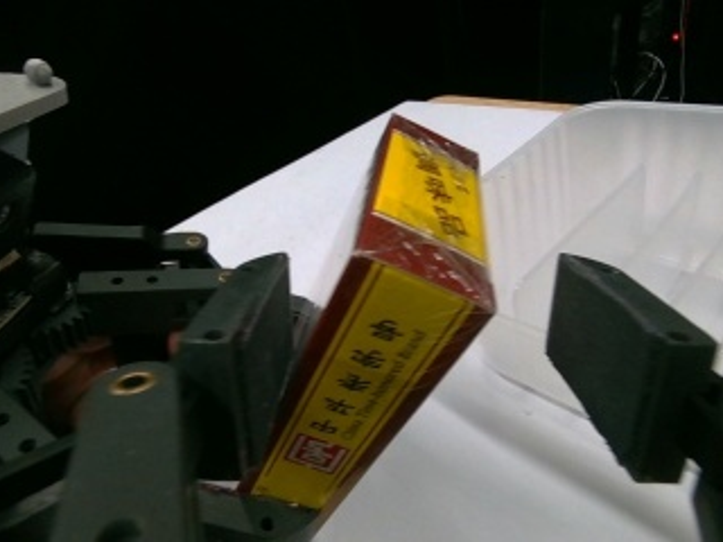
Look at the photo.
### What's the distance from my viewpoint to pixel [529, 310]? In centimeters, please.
Maybe 20.9 cm.

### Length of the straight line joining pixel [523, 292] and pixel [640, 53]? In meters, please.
roughly 1.872 m

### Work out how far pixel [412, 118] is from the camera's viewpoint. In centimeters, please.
Somewhere near 59.1 cm.

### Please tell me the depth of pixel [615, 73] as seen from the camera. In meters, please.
Pixel [615, 73] sits about 1.573 m away.

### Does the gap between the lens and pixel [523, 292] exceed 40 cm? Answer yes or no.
no

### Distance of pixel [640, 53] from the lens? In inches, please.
Looks like 65.3 in.

